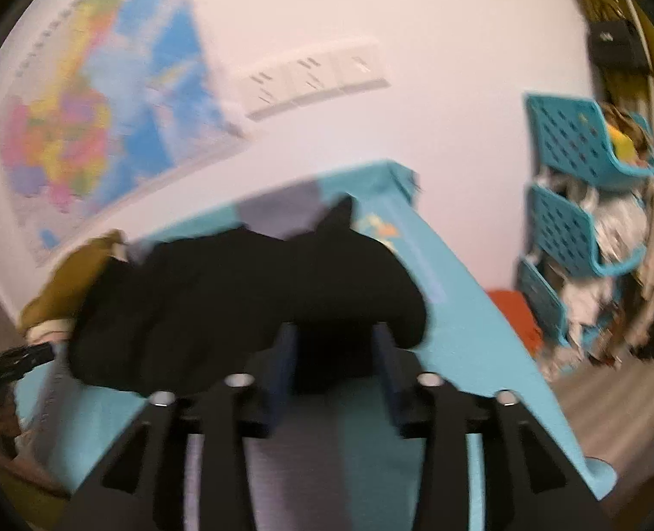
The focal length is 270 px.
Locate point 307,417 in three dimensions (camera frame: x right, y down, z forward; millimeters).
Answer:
(-13, 102, 155)

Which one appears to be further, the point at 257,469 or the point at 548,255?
the point at 548,255

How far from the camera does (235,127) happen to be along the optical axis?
1.363 ft

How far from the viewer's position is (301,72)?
0.37 m

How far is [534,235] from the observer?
1.735 feet

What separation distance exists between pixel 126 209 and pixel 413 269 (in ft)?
2.01

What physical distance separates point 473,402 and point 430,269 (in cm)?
18.6

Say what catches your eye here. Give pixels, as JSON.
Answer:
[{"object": "map", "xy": [95, 129]}]

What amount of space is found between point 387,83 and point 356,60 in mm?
71

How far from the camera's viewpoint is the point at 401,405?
0.07m

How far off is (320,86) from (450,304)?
1.332 ft

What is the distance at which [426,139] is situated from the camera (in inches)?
17.35

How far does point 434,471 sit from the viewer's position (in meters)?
0.04

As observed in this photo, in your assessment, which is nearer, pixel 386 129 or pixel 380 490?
pixel 380 490

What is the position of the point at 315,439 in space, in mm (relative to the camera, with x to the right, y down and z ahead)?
(-8, 109, 140)

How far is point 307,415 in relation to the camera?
0.16 meters

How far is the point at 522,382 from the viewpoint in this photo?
125 millimetres
